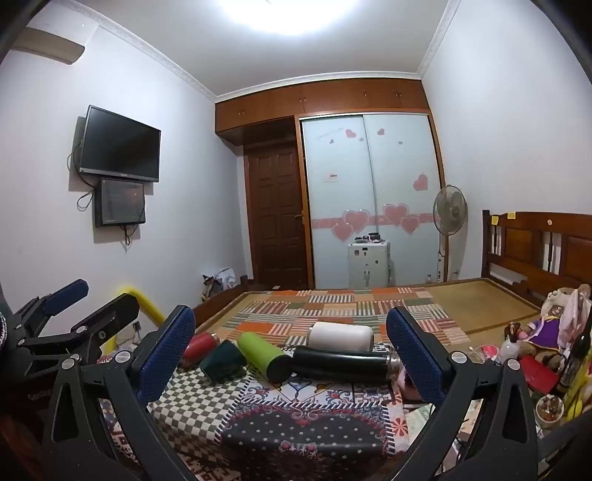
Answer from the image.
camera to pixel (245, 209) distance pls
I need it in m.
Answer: 3.20 m
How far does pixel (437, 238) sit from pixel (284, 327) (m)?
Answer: 1.96 m
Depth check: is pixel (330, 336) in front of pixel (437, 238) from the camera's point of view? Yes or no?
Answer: yes
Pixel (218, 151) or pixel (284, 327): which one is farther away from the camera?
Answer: pixel (218, 151)
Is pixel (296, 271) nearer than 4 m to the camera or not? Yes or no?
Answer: yes
